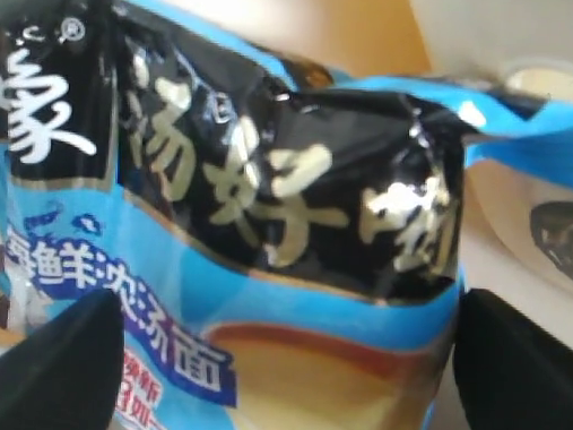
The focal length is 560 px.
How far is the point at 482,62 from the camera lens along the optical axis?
90 mm

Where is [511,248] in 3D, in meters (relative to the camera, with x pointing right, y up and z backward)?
(0.069, -0.010, -0.171)

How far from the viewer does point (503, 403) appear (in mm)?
87

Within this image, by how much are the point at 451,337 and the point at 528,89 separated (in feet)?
0.157

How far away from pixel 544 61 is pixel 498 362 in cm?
4.7

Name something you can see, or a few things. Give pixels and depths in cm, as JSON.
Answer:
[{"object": "blue packet", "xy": [251, 224], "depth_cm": 9.7}]

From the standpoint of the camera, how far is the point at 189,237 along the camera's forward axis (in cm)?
11.2

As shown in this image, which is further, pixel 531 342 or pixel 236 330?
pixel 236 330

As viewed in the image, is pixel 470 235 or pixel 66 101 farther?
pixel 470 235

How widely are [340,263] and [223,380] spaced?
0.165ft

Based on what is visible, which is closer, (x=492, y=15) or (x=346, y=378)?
(x=492, y=15)

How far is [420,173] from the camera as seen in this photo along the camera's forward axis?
0.084 m

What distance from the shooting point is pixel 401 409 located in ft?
0.378

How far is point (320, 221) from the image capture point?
9.1 cm

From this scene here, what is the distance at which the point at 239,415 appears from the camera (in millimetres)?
134

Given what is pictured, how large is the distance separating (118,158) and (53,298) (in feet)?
0.178

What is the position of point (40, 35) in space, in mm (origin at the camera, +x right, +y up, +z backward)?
(-50, 36, -112)

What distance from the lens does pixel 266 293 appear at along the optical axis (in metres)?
0.106
